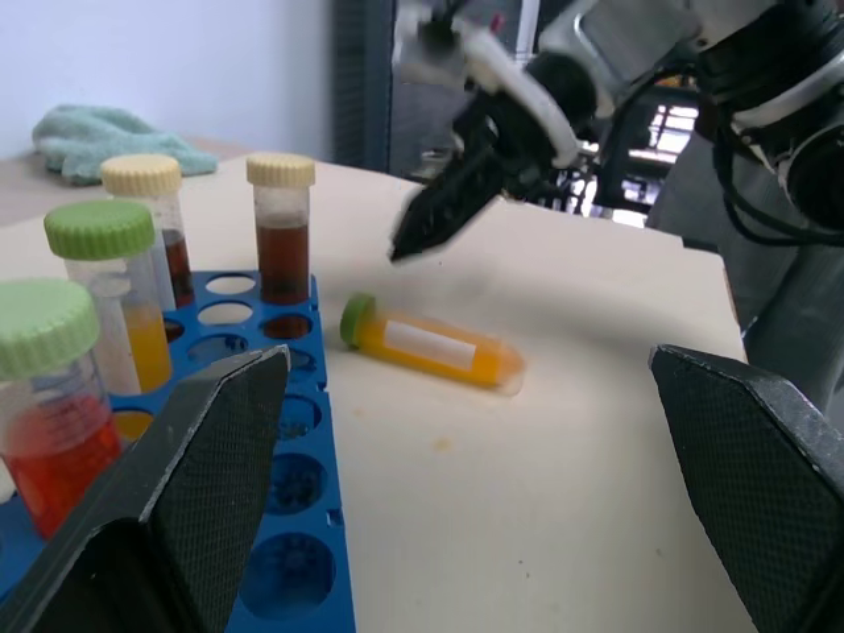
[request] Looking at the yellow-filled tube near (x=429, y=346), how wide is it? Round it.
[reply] 3 centimetres
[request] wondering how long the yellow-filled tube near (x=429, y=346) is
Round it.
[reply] 11 centimetres
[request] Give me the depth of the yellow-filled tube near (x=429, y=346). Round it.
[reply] 31 centimetres
